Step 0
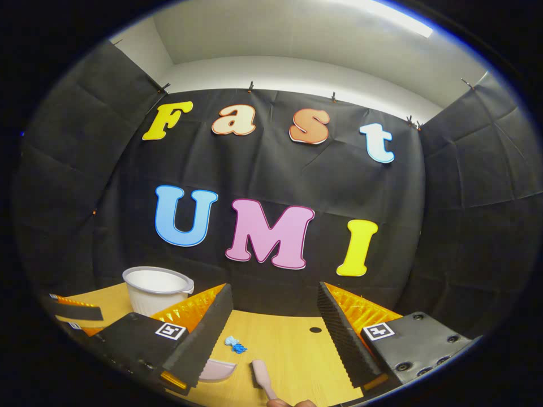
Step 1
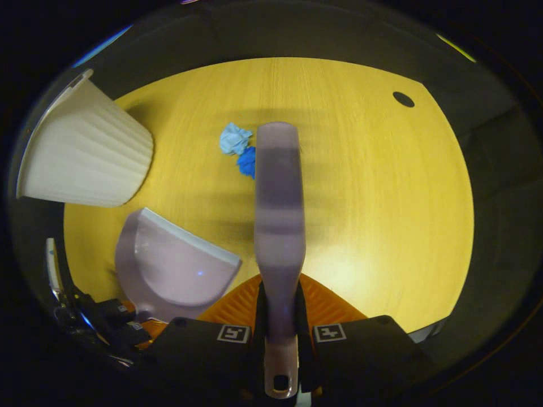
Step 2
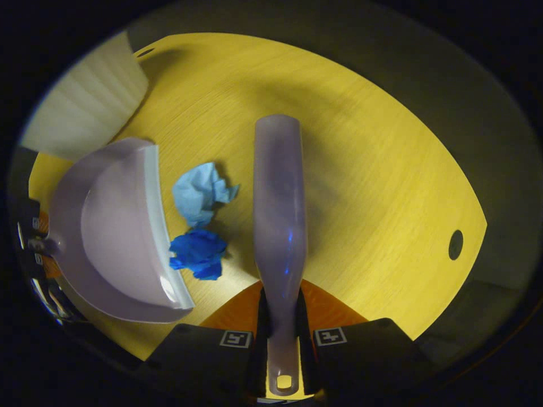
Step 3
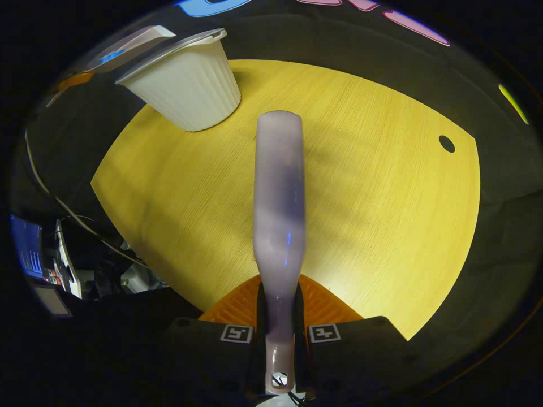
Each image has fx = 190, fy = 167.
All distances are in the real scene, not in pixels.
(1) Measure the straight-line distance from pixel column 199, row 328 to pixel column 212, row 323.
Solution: 0.008m
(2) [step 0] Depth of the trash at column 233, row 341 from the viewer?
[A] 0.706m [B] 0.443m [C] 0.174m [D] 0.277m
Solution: B
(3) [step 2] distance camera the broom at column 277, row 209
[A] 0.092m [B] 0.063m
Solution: A
